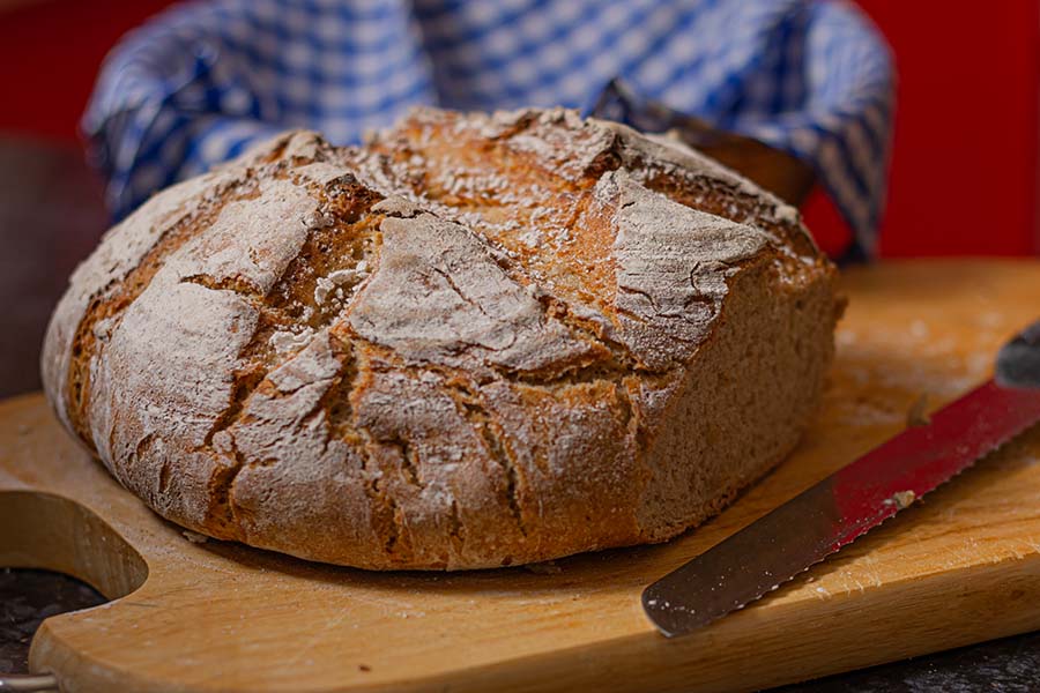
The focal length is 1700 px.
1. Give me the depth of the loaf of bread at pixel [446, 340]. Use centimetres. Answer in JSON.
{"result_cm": 47.5}
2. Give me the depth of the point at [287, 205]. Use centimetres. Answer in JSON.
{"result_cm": 51.2}
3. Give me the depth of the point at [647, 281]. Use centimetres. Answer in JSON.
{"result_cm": 49.6}
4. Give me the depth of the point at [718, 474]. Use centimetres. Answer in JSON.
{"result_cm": 51.9}
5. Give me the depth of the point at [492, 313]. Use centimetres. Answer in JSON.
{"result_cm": 48.0}
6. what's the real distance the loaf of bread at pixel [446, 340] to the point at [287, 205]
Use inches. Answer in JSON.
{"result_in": 2.9}
